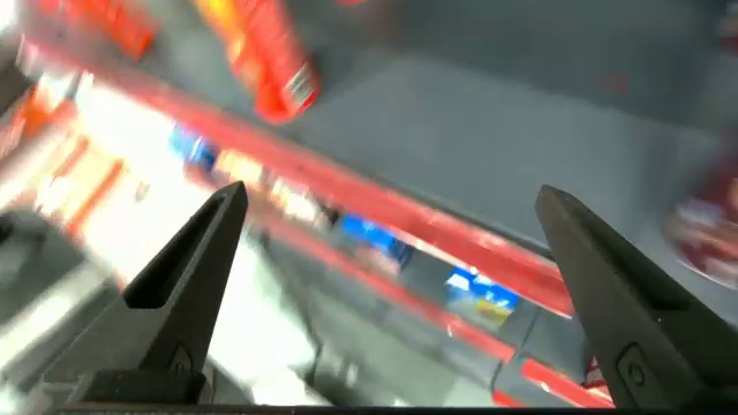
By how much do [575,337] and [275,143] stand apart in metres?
0.48

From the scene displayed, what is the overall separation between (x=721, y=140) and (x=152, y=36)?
0.57 metres

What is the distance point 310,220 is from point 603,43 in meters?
0.51

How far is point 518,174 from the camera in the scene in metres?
0.30

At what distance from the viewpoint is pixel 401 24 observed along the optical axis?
379 mm

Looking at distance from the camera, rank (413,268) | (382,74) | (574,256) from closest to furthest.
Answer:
(574,256), (382,74), (413,268)

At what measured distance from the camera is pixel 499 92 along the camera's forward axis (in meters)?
0.33

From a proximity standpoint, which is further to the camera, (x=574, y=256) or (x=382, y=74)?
(x=382, y=74)

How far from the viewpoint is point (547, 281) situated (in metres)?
0.27

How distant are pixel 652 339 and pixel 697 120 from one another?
29.6 cm

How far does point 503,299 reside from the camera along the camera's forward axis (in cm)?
47.4

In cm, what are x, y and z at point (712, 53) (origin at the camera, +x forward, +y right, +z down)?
(29.6, 27.1, -11.9)

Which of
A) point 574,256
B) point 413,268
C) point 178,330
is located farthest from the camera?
point 413,268

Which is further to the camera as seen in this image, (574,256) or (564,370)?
(564,370)

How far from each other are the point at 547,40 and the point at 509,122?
9.0cm

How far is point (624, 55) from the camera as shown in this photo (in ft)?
1.03

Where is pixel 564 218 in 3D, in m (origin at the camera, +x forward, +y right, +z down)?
(0.105, 0.055, 0.004)

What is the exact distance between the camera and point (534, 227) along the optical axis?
0.899ft

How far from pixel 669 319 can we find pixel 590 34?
1.106 feet

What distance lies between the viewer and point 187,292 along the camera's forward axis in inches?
3.17

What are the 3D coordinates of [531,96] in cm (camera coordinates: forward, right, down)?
(31.9, 13.9, -9.2)

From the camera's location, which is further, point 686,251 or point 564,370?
point 564,370

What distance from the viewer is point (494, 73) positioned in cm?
33.5
